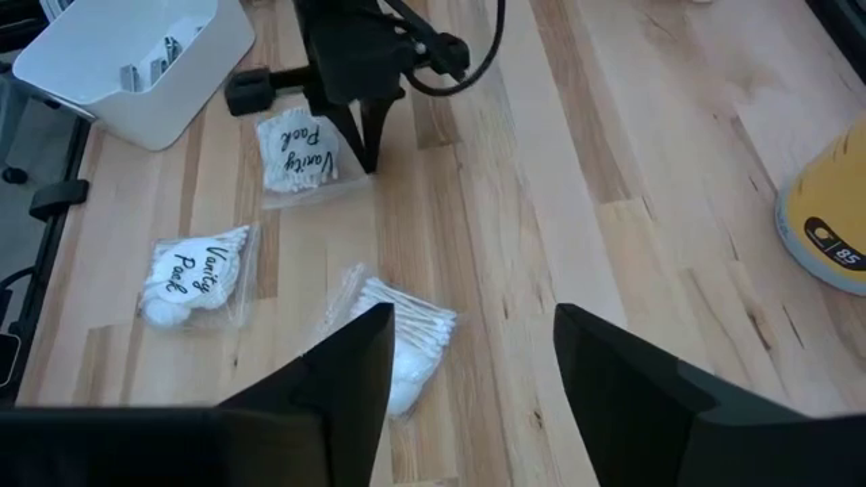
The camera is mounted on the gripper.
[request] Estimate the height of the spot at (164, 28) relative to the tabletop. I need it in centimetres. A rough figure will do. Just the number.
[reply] 2
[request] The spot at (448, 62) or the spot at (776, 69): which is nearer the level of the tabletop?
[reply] spot at (776, 69)
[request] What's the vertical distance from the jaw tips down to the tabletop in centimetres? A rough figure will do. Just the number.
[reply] 21
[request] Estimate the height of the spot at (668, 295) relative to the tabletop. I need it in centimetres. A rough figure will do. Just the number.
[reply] 0
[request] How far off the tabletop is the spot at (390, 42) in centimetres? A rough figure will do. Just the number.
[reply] 14
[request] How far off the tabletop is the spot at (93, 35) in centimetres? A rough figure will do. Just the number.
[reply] 6
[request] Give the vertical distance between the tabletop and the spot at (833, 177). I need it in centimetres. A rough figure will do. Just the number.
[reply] 6
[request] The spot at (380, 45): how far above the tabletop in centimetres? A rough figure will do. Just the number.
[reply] 14
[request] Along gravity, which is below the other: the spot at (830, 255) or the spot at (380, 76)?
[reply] spot at (830, 255)
